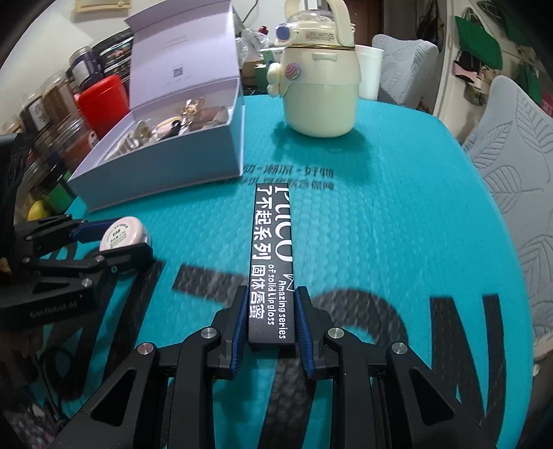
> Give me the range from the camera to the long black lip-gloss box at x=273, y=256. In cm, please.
12 centimetres
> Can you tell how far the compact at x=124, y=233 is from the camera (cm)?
14 centimetres
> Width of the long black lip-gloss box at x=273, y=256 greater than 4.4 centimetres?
no
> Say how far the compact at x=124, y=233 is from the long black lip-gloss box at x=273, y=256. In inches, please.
5 inches
